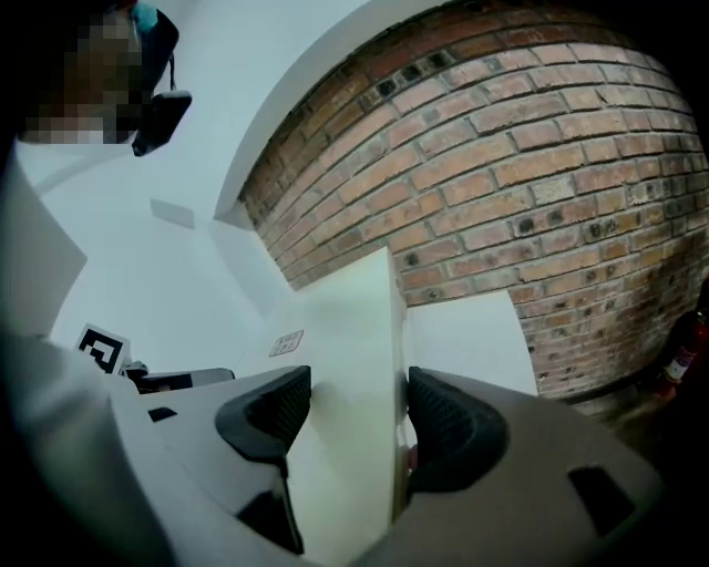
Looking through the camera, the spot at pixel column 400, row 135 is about 12 inches away.
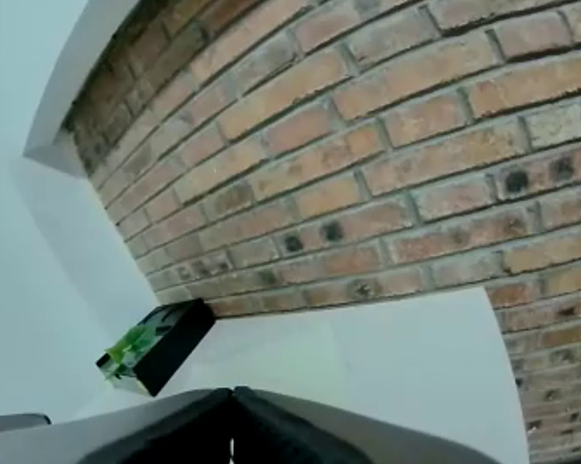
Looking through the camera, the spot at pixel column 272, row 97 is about 16 inches away.
